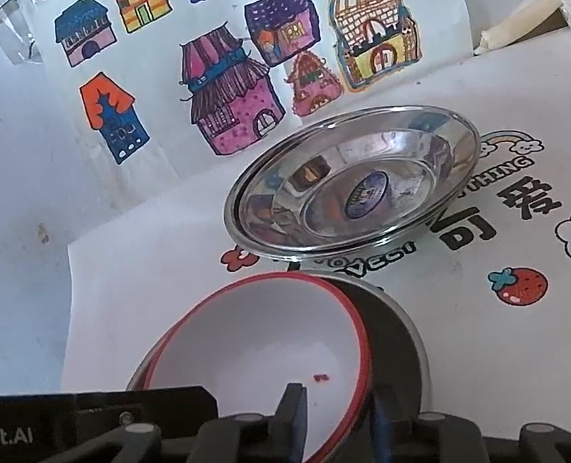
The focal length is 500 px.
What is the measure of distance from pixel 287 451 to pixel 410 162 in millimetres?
270

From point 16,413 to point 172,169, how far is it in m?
0.363

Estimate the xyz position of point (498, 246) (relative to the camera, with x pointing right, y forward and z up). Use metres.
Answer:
(0.116, 0.254, -0.007)

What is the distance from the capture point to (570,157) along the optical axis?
28.9cm

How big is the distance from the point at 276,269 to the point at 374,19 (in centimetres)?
26.0

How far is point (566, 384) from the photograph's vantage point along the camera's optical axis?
0.176m

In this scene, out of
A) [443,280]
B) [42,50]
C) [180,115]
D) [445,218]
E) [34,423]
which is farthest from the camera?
[180,115]

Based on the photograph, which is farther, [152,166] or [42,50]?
[152,166]

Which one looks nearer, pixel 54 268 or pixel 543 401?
pixel 543 401

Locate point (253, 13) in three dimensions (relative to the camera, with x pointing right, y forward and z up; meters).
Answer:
(-0.030, 0.396, 0.187)

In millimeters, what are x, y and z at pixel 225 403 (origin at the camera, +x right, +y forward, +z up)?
(-23, 179, -64)

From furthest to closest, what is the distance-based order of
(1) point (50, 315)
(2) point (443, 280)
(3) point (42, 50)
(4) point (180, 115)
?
(1) point (50, 315) → (4) point (180, 115) → (3) point (42, 50) → (2) point (443, 280)

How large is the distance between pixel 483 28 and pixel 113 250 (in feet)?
1.350

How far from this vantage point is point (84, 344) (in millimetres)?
334

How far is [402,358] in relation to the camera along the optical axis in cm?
15.0

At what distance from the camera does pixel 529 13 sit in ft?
1.392

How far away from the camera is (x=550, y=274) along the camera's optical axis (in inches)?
8.84

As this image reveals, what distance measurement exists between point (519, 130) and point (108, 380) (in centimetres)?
33.4

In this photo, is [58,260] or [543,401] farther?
[58,260]

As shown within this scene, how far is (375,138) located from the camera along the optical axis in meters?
0.357

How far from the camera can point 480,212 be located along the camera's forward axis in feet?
0.925

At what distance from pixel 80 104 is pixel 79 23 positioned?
0.071m

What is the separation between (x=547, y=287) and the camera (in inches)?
8.64
